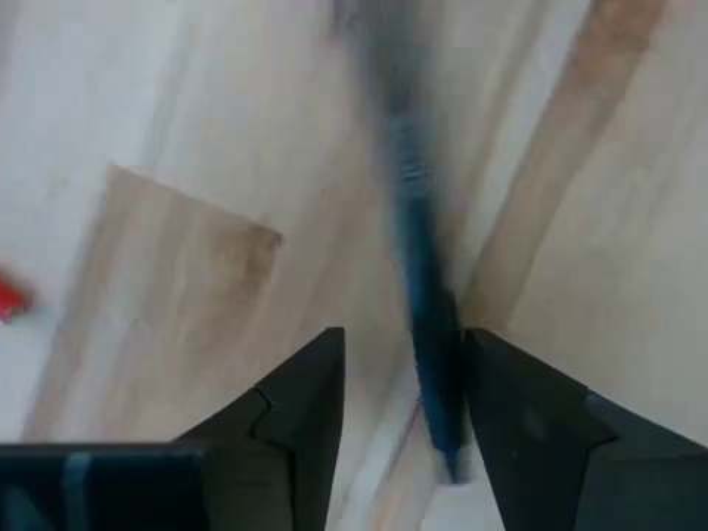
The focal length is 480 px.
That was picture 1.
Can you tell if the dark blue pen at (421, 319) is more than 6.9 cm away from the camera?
Yes.
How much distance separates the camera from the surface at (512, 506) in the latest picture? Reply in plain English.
Estimated at 7.8 cm.
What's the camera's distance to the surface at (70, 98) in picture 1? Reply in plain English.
10.9 cm.
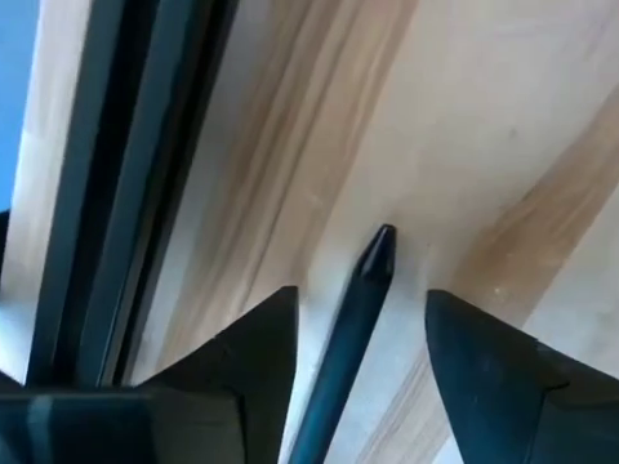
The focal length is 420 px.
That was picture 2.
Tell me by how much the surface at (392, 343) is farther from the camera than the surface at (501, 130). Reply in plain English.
Roughly 2.1 cm farther from the camera.
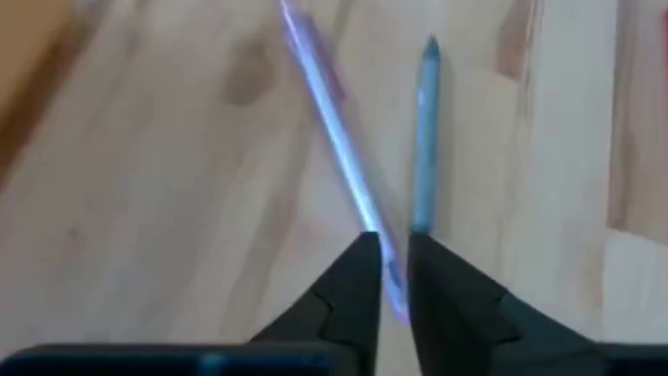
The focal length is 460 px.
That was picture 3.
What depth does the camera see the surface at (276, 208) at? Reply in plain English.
I'd estimate 16.9 cm.
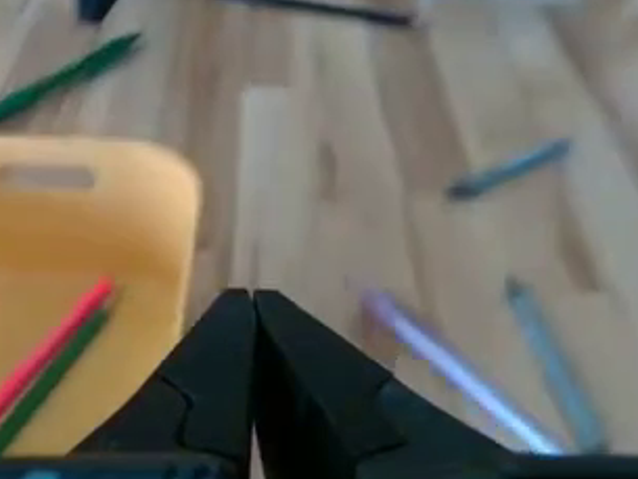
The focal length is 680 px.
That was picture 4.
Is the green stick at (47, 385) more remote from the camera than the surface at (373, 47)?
No.
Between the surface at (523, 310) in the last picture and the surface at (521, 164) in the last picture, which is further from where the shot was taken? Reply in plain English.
The surface at (521, 164) in the last picture.
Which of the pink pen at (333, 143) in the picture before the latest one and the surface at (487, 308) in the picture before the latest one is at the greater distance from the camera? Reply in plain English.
The pink pen at (333, 143) in the picture before the latest one, I'd say.
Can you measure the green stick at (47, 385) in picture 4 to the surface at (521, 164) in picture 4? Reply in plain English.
It's about 28.0 cm.
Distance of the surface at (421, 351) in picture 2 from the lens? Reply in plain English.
Close to 11.2 cm.
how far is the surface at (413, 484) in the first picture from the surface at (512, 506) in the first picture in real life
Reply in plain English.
That's roughly 4.1 cm.
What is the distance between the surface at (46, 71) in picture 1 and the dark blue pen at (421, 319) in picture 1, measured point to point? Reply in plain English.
Around 10.0 cm.
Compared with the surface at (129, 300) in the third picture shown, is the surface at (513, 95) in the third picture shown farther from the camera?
Yes.
